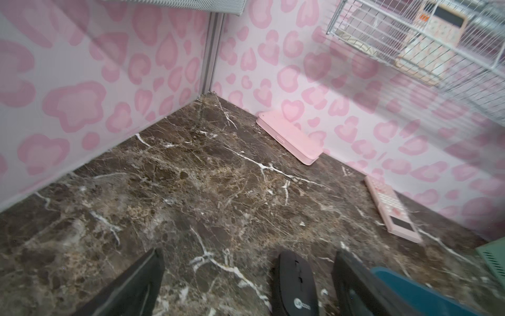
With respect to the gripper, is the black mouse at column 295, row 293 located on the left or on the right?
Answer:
From what I can see, right.
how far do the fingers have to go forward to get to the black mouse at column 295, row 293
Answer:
63 millimeters from the fingertips.
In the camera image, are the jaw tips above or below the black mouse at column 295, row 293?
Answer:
In the camera image, the jaw tips are above the black mouse at column 295, row 293.
